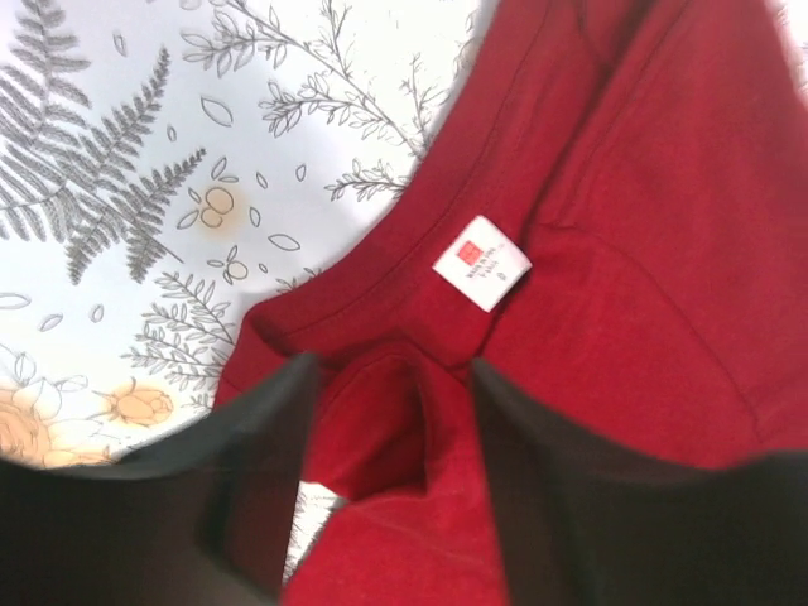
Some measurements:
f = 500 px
Best lateral move for the gripper to line up with the red cloth near (626, 135): right.
To reach the red cloth near (626, 135), the white label near (484, 264) would have to move horizontally in the image, toward the right.
The answer for where the red cloth near (626, 135) is vertically in the image relative to the white label near (484, 264) is up.
